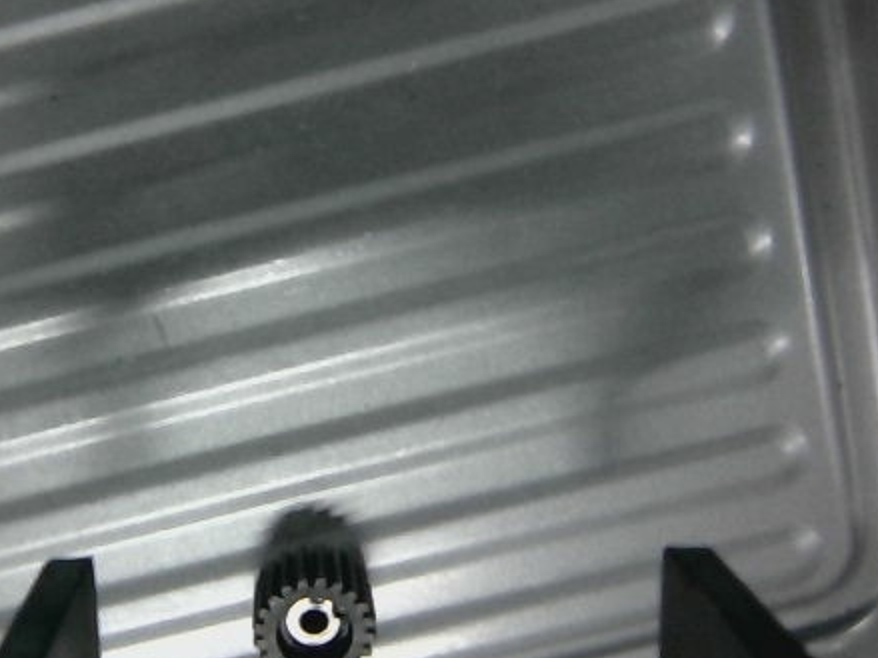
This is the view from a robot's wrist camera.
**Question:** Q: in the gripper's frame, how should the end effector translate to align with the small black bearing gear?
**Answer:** left 1.0 cm, down 0.9 cm

